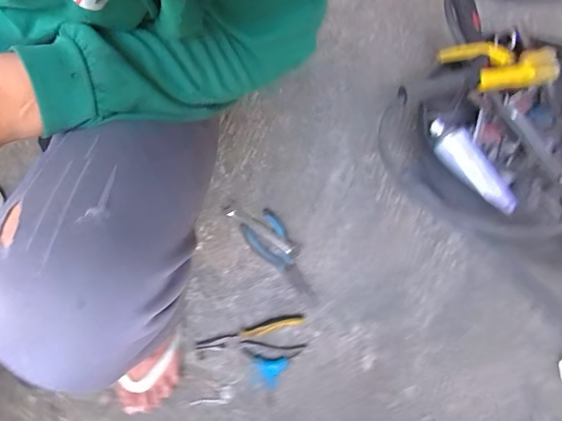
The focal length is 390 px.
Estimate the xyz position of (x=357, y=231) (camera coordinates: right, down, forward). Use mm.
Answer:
(135, 39, 748)

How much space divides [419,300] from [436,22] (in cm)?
57.1

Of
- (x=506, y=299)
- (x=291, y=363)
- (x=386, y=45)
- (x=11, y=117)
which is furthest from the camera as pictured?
(x=386, y=45)

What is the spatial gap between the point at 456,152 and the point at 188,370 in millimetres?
576

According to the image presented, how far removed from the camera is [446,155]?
677mm

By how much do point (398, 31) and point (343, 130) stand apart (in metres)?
0.26

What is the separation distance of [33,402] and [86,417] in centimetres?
9.8

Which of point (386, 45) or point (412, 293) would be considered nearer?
point (412, 293)

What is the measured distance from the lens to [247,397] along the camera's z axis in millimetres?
655

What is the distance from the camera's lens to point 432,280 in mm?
739

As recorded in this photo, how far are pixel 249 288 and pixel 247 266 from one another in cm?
4.0

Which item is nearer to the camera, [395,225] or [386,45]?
[395,225]

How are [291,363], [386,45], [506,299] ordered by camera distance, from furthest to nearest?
[386,45] → [506,299] → [291,363]

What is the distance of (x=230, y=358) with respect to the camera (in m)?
0.66

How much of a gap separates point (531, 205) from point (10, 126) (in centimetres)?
84.2

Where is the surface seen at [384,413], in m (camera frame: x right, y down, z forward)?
(0.168, 0.342, 0.687)

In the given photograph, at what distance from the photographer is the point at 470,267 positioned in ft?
2.49

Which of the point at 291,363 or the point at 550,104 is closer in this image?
the point at 291,363

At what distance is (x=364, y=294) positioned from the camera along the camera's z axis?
71.7 centimetres

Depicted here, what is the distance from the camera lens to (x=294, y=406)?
66.8cm

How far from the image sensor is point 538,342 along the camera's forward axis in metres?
0.73

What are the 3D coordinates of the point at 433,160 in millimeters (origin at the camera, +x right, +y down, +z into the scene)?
(246, -82, 690)

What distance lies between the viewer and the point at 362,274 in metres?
0.73
